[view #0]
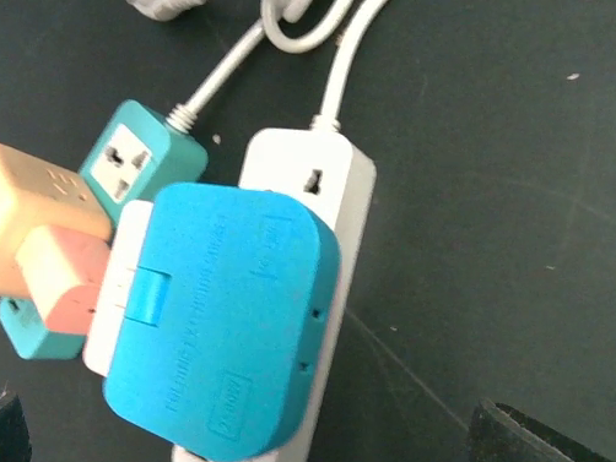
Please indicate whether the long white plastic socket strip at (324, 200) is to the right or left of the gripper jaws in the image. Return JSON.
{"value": "right"}

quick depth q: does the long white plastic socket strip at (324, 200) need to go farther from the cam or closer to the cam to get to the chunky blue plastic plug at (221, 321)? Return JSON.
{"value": "closer"}

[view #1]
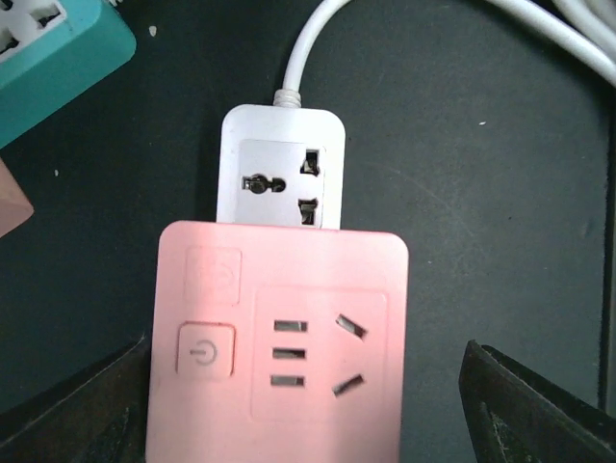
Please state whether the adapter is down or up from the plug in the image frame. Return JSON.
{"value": "down"}

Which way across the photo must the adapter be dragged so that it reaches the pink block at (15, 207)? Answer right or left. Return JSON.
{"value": "left"}

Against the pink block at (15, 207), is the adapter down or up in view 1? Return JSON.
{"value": "down"}

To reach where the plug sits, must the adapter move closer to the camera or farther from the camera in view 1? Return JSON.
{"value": "farther"}

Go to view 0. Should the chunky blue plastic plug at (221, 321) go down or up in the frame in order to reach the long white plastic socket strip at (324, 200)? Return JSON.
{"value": "up"}

